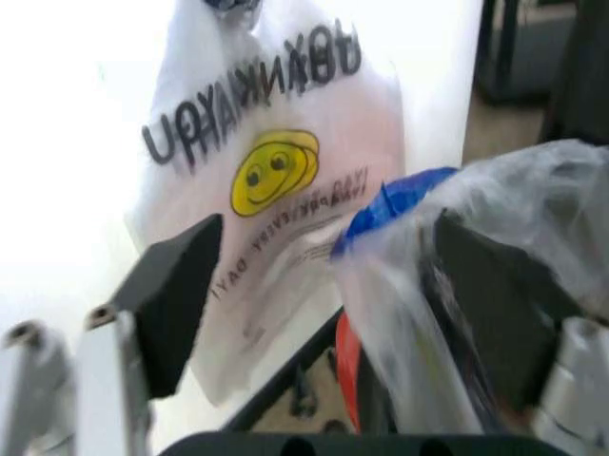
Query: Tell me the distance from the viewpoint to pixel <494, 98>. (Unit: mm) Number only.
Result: 1013
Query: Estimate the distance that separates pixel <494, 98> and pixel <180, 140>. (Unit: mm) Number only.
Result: 1077
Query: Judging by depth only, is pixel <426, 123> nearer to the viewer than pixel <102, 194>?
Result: No
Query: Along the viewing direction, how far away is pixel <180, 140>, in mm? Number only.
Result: 279
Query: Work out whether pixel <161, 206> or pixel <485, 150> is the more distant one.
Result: pixel <485, 150>
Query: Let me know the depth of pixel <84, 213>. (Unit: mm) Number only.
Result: 299
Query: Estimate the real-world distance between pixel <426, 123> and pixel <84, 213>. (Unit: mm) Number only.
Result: 559
